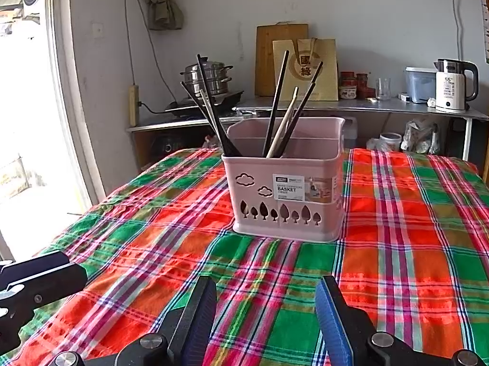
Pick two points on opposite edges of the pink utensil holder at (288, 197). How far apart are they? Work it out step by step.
Real size ~ 14.7 cm
Edge pixels: (227, 179), (342, 179)
Size in the image = 342 - 227 = 115 px
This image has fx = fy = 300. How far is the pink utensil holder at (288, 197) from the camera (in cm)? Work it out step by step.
Distance = focal length * real size / size in the image = 300 * 14.7 / 115 = 38.3 cm
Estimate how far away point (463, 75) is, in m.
0.957
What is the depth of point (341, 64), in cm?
149.6
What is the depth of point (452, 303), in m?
0.242
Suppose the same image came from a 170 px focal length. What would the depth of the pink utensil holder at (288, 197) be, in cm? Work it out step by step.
Distance = focal length * real size / size in the image = 170 * 14.7 / 115 = 21.7 cm
